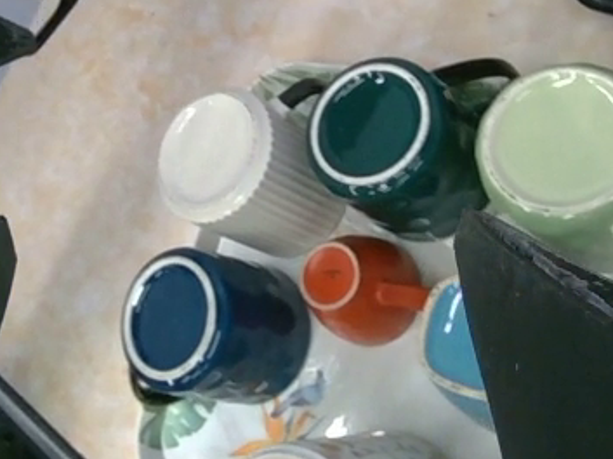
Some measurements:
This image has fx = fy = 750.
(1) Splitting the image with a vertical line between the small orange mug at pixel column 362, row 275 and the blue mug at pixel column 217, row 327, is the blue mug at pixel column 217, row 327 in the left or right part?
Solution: left
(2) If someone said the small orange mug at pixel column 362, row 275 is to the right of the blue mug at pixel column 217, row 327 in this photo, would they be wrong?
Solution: no
